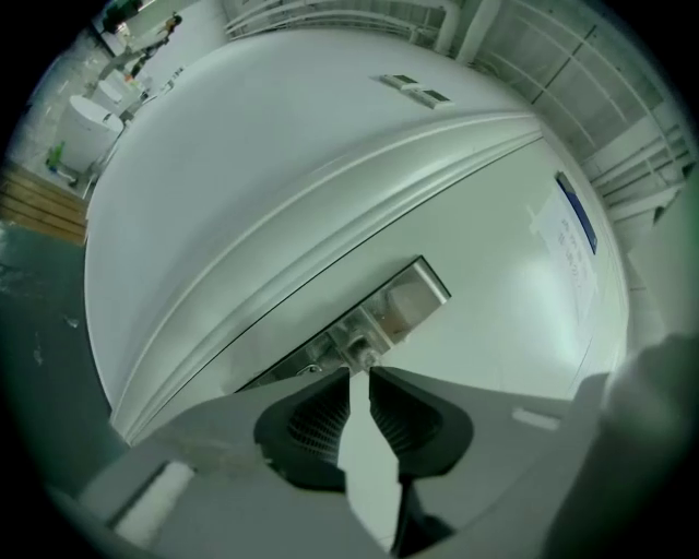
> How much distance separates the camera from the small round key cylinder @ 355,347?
18.1 cm.
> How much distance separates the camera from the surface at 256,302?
18.3 cm.
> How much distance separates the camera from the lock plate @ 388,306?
18.6 cm.
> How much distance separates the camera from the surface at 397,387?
7.1 cm.
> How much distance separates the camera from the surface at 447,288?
19.9 cm.
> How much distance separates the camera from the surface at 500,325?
19.5 cm.
